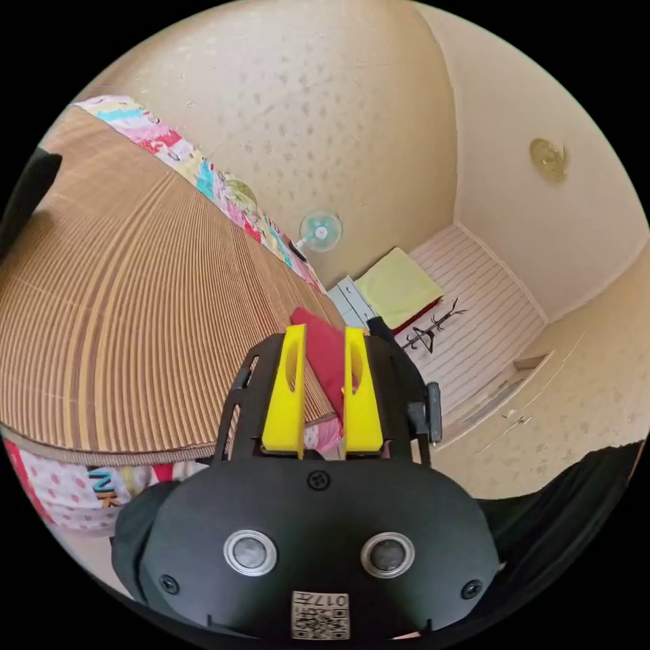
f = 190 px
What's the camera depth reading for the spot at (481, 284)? Roughly 2.58 meters.
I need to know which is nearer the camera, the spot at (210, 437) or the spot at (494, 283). The spot at (210, 437).
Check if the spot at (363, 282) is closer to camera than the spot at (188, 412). No.
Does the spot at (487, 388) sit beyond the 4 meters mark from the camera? No.
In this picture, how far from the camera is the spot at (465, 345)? Roughly 2.55 meters.
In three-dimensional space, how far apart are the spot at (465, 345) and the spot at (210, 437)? Roughly 3.30 meters.
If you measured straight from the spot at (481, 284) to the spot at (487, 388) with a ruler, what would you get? Roughly 1.71 meters.
